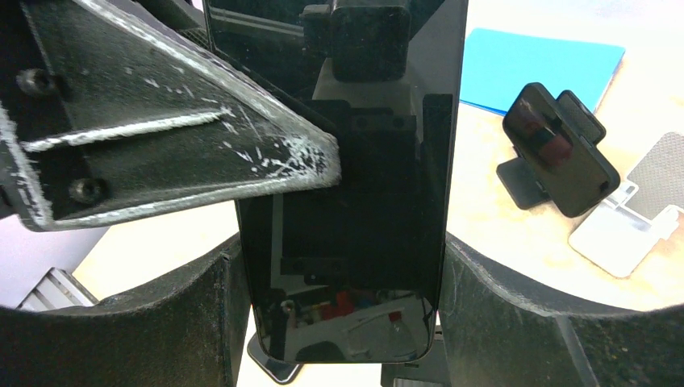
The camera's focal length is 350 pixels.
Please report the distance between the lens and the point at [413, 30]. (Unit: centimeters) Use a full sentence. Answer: The z-distance from the camera to the point at [413, 30] is 9.0 centimeters.
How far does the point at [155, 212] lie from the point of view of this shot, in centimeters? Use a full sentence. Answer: The point at [155, 212] lies at roughly 9.7 centimeters from the camera.
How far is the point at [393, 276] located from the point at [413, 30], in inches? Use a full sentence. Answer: The direct distance between the point at [393, 276] and the point at [413, 30] works out to 2.9 inches.
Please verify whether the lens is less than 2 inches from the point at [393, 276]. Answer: no
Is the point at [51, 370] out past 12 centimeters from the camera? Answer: no
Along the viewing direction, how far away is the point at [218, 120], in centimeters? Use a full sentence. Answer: Seen from the camera, the point at [218, 120] lies at a depth of 9.3 centimeters.
